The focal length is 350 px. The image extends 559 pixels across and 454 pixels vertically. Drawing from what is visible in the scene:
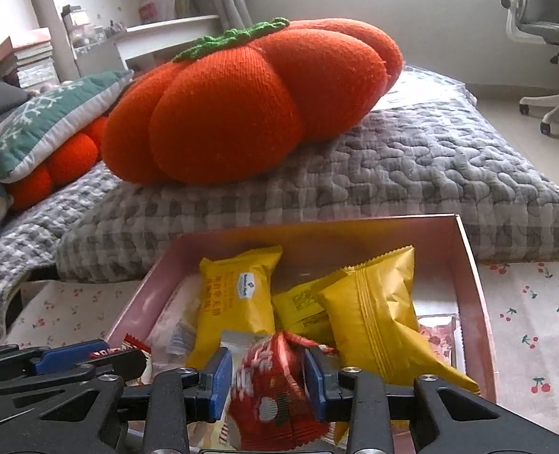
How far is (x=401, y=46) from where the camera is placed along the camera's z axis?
5.757ft

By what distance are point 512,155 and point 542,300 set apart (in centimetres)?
14.7

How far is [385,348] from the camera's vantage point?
147mm

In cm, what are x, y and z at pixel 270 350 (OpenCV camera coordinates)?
(-0.3, 4.7, 12.9)

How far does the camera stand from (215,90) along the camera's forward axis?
275 millimetres

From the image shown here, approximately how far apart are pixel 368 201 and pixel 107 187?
46.7 centimetres

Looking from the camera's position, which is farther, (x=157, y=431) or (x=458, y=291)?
(x=458, y=291)

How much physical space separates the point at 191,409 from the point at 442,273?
23.1cm

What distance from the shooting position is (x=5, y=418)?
84mm

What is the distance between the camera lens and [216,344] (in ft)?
0.72

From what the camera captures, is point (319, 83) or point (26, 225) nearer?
point (319, 83)

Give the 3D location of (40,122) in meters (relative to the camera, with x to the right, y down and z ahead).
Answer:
(-0.436, -0.209, 0.521)

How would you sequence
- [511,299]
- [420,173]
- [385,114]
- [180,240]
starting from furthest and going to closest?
[385,114] → [180,240] → [420,173] → [511,299]

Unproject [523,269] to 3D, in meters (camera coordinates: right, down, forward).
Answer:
(0.203, 0.028, 0.239)

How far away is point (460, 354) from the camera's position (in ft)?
0.62

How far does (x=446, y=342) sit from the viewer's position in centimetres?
18.1

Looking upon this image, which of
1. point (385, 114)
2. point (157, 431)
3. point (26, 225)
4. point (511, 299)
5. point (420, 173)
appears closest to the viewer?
point (157, 431)

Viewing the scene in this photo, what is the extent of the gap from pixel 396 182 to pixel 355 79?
0.10 meters

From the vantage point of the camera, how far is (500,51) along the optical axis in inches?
61.51

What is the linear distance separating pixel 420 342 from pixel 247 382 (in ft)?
0.27

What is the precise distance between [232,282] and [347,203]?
0.12 metres

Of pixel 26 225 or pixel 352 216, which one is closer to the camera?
pixel 352 216

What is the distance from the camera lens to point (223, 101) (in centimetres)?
27.3
